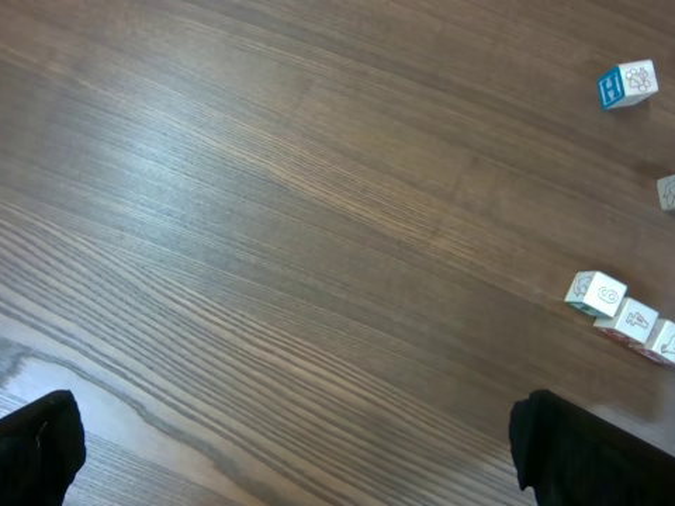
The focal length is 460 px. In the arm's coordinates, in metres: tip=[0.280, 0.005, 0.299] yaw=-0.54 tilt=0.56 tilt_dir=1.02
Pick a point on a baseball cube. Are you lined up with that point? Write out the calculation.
Baseball cube: pixel (595, 294)
Where the gripper would land: (299, 327)
Gap right in the image ~ 0.250 m
Gap up in the image ~ 0.032 m
Image right, in the arm's axes = (cos(yaw), sin(yaw)) = (cos(-0.54), sin(-0.54)) = (0.858, -0.514)
Image up, in the arm's axes = (-sin(yaw), cos(yaw)) = (0.514, 0.858)
Move = gap right * image right + gap up * image up = 0.250 * (0.858, -0.514) + 0.032 * (0.514, 0.858) = (0.231, -0.101) m
Target = tip + move = (0.280, 0.005) + (0.231, -0.101) = (0.511, -0.096) m
Length of the move = sqrt(0.231**2 + (-0.101)**2) = 0.252 m
Lined up (within 0.02 m)? 0.252 >= 0.02, so no
